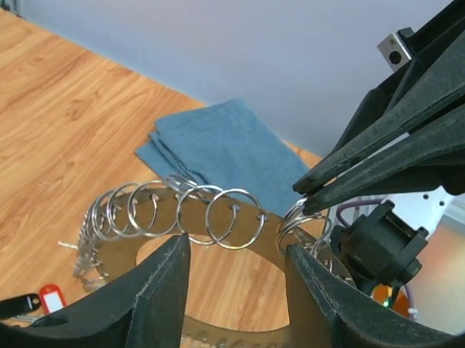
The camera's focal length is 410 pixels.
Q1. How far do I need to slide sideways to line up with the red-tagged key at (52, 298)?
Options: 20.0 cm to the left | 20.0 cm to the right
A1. 20.0 cm to the left

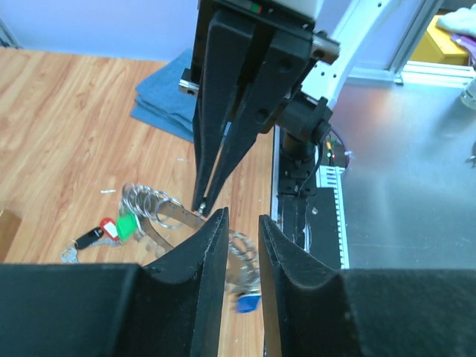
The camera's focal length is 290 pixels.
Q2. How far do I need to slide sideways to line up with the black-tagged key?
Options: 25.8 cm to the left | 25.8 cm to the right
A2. 25.8 cm to the left

